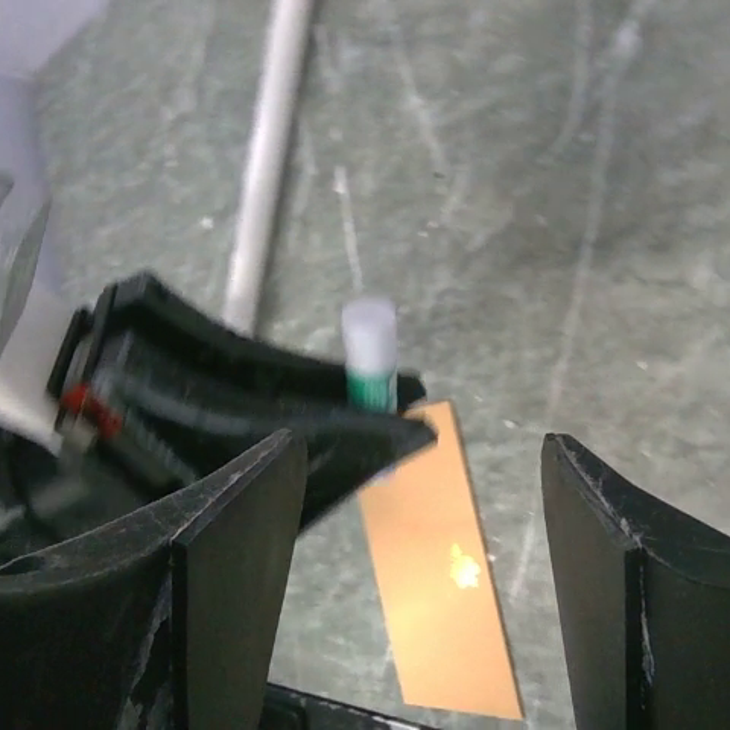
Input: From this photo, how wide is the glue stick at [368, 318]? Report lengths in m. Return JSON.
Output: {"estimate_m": 0.018}
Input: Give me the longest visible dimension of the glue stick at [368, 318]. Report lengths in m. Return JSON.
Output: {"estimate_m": 0.044}
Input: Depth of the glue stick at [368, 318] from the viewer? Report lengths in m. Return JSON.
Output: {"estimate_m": 0.237}
